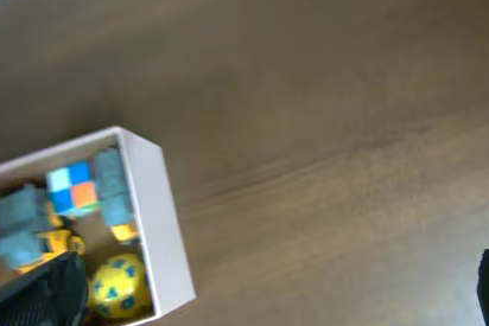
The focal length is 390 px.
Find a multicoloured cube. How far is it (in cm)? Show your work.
Position in the image: (70, 179)
Endpoints: (65, 166), (79, 214)
Size in the image = √((79 - 65)² + (214 - 166)²) = 50 px
Physical size ≈ 5.6 cm
Depth = focal length × physical size / size in the image = 390 × 5.6 / 50 = 43.7 cm
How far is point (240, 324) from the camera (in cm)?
42.1
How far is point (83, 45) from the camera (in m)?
0.532
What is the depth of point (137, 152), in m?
0.409
